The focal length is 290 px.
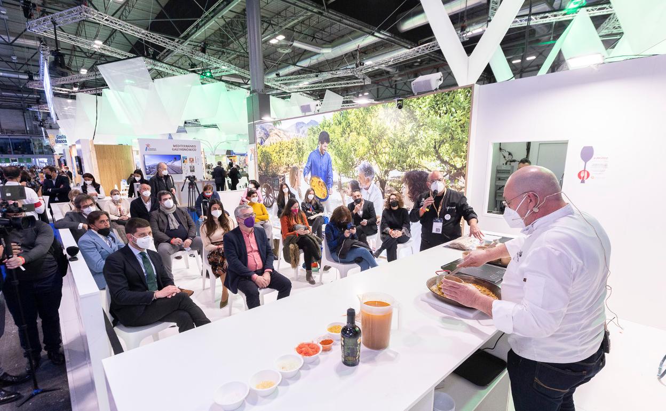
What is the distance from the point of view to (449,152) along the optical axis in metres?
4.30

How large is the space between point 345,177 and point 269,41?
5.17m

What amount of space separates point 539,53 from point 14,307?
478 inches

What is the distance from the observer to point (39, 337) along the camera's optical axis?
107 inches

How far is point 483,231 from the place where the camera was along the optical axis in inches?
140

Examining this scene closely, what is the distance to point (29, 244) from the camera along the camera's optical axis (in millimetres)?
2328

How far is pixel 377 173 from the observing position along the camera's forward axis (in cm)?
529

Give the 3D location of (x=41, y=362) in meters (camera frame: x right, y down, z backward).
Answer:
(-2.54, 1.37, -2.57)

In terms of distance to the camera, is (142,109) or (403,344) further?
(142,109)

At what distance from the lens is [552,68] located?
8.95 metres

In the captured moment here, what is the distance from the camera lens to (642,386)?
2291 mm

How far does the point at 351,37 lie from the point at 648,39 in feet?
20.4

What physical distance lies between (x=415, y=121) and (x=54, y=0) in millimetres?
8268

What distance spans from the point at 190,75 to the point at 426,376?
8.47 meters

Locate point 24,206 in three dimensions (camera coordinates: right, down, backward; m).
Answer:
(-2.37, 0.01, -2.27)

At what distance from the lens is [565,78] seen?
11.1 ft

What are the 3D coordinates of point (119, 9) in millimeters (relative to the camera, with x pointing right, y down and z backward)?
(-5144, -4732, -7105)

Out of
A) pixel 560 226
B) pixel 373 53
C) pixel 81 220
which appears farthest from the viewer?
pixel 373 53

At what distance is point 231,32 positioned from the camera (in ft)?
26.7

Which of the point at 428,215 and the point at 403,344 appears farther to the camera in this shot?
the point at 428,215

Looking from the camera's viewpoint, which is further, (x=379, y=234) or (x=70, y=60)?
(x=70, y=60)

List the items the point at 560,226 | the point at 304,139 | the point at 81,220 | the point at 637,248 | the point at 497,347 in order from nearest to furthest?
the point at 560,226 < the point at 497,347 < the point at 637,248 < the point at 81,220 < the point at 304,139

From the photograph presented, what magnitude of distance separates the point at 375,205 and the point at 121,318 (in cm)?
407
